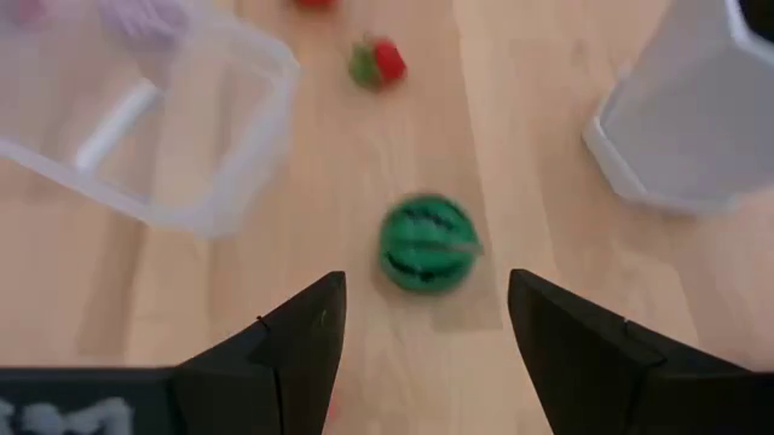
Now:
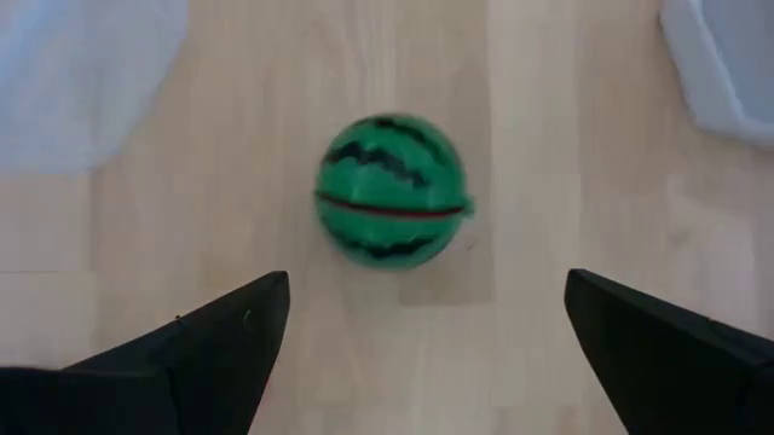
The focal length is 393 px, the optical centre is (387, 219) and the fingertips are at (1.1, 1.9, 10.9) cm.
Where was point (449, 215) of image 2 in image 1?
[469, 248]
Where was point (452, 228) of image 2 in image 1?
[471, 261]
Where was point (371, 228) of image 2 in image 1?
[422, 258]
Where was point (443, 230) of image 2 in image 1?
[465, 260]
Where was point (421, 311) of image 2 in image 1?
[449, 336]
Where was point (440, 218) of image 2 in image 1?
[464, 250]
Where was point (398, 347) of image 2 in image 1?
[436, 366]
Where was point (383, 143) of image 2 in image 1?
[426, 206]
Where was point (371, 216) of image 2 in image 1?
[421, 250]
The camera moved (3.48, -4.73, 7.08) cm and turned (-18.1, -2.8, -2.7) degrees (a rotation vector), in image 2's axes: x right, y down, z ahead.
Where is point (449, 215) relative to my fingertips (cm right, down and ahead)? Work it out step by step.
Same point in image 1: (469, 248)
Lens distortion: small
Corrected for the turn = (469, 248) rotated by (18.1, 2.8, 2.7) degrees = (493, 126)
Shift in y = 126 - 215 = -89 px
Pixels from centre = 126 - 219 = -93 px
Depth = (focal length * move down - pixels from centre * move ahead) / shift = (393 * (-4.73) - (-93) * 7.08) / (-89) = (-1858.89 - (-658.44)) / (-89) = -1200.45 / (-89) = 13.5 cm
Right of the camera = (x - centre x) * depth / focal length = (449 - 387) * 13.5 / 393 = 2.1 cm
Down from the camera = (y - centre y) * depth / focal length = (215 - 219) * 13.5 / 393 = -0.1 cm
From the fingertips = (right, down, depth) - fingertips = (2.1, -0.1, 13.5) - (1.1, 1.9, 10.9) = (1.0, -2.0, 2.6) cm
Between the fingers? no
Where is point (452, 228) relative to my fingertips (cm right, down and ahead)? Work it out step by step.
Same point in image 1: (471, 261)
Lens distortion: small
Corrected for the turn = (471, 261) rotated by (18.1, 2.8, 2.7) degrees = (494, 140)
Shift in y = 140 - 228 = -88 px
Pixels from centre = 140 - 219 = -79 px
Depth = (focal length * move down - pixels from centre * move ahead) / shift = (393 * (-4.73) - (-79) * 7.08) / (-88) = (-1858.89 - (-559.32)) / (-88) = -1299.57 / (-88) = 14.8 cm
Right of the camera = (x - centre x) * depth / focal length = (452 - 387) * 14.8 / 393 = 2.4 cm
Down from the camera = (y - centre y) * depth / focal length = (228 - 219) * 14.8 / 393 = 0.3 cm
From the fingertips = (right, down, depth) - fingertips = (2.4, 0.3, 14.8) - (1.1, 1.9, 10.9) = (1.3, -1.6, 3.9) cm
Between the fingers? no
